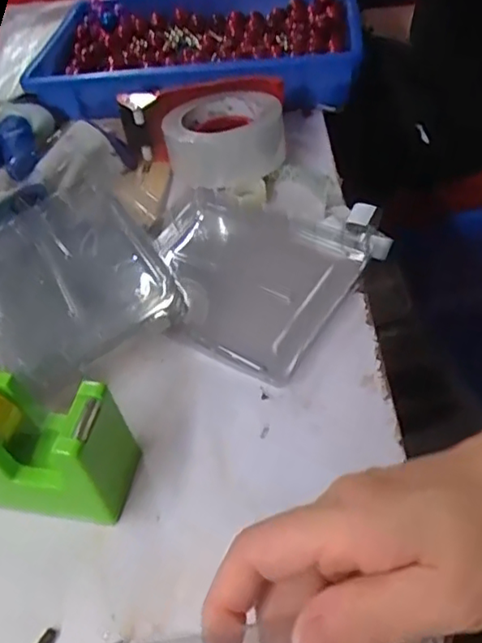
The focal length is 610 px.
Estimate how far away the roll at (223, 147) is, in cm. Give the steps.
Opposite edges: (163, 138), (285, 138)
Actual size ≈ 11.6 cm
Size in pixels = 285 − 163 = 122 px
Depth = focal length × actual size / size in pixels = 610 × 11.6 / 122 = 58.0 cm
